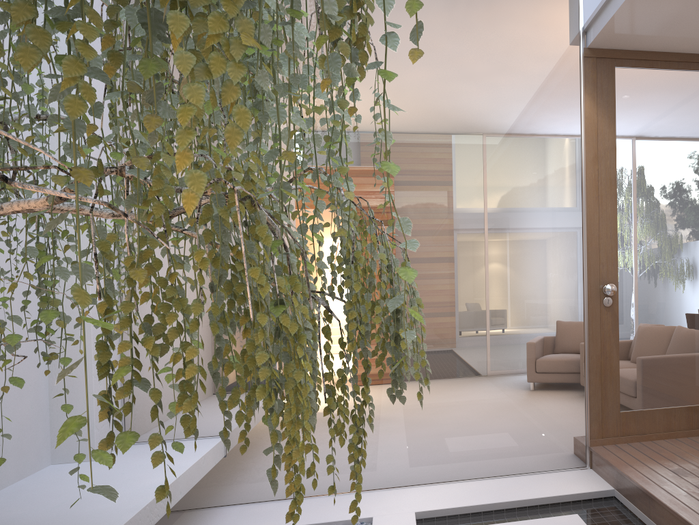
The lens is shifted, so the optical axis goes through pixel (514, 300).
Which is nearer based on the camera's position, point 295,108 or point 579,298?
point 295,108

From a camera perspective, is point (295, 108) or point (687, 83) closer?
point (295, 108)

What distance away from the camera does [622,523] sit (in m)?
2.86

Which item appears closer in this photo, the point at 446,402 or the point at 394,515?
the point at 394,515

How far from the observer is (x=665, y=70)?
12.0ft

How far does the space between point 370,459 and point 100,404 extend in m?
2.59

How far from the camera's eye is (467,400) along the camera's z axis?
3.42 m

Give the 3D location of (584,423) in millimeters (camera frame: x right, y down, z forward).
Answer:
(473, 759, 3574)

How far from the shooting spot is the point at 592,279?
3.56 metres

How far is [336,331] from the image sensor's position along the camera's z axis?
10.7 feet

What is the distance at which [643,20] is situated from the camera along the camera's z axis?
320 centimetres

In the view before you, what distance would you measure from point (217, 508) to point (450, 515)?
4.24 ft

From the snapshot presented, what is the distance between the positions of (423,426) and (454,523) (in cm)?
63

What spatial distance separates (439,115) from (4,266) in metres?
2.16

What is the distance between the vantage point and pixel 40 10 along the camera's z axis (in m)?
2.68

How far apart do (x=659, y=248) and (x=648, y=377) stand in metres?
0.82

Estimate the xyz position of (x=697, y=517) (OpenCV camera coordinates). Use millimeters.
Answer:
(812, 916, 2439)

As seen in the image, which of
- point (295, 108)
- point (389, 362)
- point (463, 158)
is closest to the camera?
point (389, 362)

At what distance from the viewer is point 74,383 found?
2.73m

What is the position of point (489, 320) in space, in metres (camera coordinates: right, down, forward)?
(-0.13, 0.12, 3.44)

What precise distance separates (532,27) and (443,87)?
0.67 meters

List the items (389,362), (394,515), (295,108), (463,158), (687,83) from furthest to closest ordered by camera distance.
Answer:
(687,83), (463,158), (394,515), (295,108), (389,362)

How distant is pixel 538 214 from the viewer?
349cm
